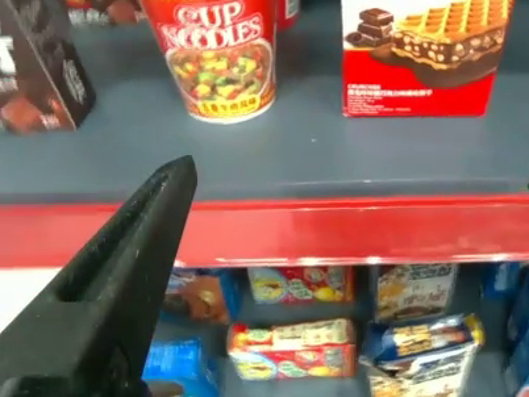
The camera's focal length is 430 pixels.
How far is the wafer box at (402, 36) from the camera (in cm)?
25.1
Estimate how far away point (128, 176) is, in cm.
25.3
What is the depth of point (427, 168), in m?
0.246
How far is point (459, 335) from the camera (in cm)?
44.5
